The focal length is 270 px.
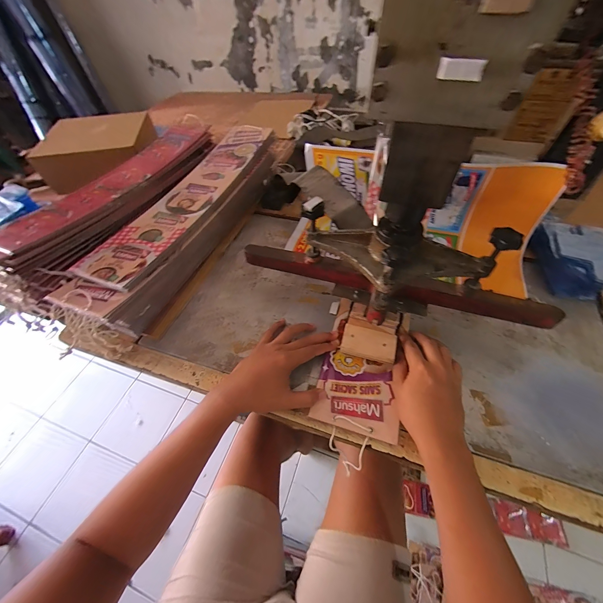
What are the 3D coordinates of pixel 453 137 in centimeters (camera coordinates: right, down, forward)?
(13.4, -14.4, 23.5)

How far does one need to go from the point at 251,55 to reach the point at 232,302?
1.664 meters

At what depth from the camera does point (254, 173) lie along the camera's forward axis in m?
0.651

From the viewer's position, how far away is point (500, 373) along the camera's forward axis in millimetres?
407

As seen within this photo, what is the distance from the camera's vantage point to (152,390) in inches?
54.65

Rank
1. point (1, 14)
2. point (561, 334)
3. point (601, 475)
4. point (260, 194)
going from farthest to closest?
point (1, 14), point (260, 194), point (561, 334), point (601, 475)

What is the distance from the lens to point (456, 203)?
0.551m

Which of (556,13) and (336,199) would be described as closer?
(556,13)

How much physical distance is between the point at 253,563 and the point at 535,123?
0.861 metres

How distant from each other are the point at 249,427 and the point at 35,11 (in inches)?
92.30

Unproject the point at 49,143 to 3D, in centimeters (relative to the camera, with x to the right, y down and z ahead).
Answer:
(-71.0, -44.5, 75.1)

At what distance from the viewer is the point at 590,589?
990 mm

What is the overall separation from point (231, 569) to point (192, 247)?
56.9cm

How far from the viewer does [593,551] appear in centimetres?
102.5

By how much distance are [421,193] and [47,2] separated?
231.3 centimetres

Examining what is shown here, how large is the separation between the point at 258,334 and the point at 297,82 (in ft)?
5.367

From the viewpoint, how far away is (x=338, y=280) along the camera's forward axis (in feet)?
1.487

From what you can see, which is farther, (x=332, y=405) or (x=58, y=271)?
(x=58, y=271)

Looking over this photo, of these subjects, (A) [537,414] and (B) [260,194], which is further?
(B) [260,194]

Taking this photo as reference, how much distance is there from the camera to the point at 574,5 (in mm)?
159

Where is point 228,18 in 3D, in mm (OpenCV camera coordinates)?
(-391, -1529, 1438)

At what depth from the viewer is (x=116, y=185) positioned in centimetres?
58.5

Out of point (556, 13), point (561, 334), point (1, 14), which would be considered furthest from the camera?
point (1, 14)
